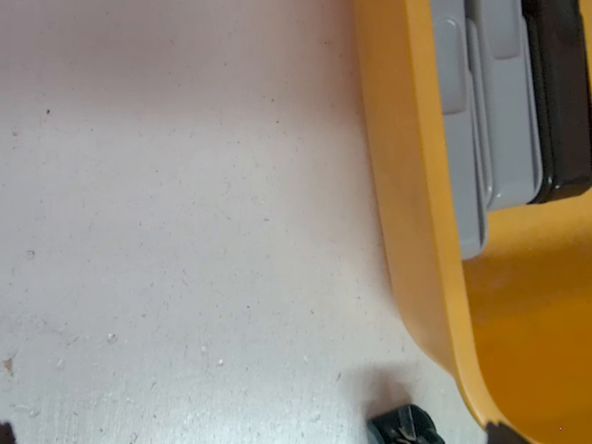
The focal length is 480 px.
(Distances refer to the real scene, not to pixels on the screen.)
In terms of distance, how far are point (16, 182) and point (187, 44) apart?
0.085 metres

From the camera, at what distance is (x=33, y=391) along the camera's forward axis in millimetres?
186

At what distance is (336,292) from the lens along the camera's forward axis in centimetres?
22.4

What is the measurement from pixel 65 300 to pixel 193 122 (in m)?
0.085

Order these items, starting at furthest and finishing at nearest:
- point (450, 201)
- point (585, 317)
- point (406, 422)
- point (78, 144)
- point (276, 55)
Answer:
point (585, 317), point (406, 422), point (276, 55), point (78, 144), point (450, 201)

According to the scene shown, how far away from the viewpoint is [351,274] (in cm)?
22.6

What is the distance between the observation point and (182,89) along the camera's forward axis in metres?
0.191

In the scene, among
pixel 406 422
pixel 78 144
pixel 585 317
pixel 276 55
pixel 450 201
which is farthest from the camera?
pixel 585 317

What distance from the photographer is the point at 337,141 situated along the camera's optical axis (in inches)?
8.51

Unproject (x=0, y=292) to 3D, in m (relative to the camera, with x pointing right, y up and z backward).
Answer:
(-0.115, -0.026, -0.177)

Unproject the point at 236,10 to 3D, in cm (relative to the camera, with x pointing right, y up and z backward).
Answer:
(-2.6, 8.4, -19.5)

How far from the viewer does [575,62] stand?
0.209m

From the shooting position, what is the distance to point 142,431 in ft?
0.663

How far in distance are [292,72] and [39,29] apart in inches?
4.07

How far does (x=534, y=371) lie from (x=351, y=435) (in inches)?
3.33

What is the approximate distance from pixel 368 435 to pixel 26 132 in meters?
0.193

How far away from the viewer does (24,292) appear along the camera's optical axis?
0.180m

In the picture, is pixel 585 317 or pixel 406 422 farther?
pixel 585 317

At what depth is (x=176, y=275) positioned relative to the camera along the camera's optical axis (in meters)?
0.199

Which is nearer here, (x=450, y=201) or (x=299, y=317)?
(x=450, y=201)

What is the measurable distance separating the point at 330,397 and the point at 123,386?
92mm

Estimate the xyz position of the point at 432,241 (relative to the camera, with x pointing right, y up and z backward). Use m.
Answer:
(0.042, -0.005, -0.161)

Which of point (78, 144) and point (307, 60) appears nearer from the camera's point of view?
point (78, 144)
